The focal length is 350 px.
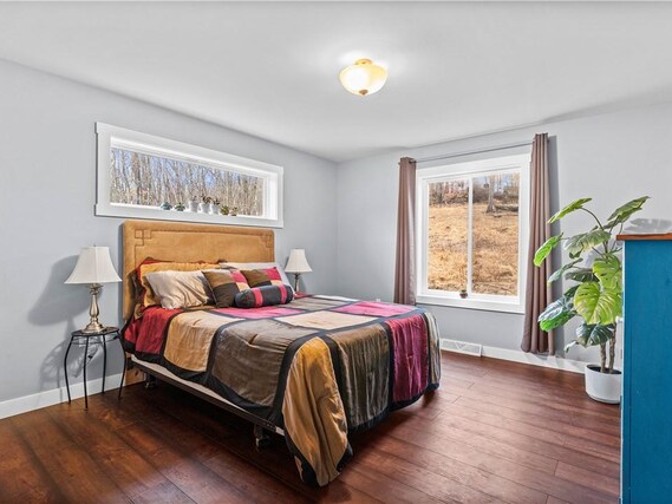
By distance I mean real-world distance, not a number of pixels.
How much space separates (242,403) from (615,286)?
8.36 feet

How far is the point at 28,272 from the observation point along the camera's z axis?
8.54 feet

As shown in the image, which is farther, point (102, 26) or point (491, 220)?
point (491, 220)

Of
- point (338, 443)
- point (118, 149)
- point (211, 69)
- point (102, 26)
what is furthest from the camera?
point (118, 149)

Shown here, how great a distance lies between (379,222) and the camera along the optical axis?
4.74 meters

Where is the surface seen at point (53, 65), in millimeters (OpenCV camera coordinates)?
(-1983, -1316, 2581)

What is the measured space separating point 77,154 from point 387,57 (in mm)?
2462

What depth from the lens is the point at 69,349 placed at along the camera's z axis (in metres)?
2.73

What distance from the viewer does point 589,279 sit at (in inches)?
106

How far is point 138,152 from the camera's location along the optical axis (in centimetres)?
331

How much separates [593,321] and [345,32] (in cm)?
245

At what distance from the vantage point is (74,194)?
282cm

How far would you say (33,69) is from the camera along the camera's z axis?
2.63 m

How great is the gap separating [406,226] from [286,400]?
2.97 metres

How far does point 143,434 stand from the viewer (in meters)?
2.24

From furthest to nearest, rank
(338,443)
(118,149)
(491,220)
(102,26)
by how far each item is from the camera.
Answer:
(491,220) > (118,149) > (102,26) > (338,443)

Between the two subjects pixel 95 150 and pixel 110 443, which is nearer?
pixel 110 443

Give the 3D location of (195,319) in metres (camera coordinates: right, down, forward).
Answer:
(-0.98, 0.47, 2.53)

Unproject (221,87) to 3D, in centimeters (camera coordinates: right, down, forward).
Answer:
(-91, -131, 286)

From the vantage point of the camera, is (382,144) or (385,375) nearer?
(385,375)

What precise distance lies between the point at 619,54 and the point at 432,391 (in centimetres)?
273

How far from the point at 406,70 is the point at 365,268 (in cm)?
284

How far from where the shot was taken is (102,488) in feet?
5.73
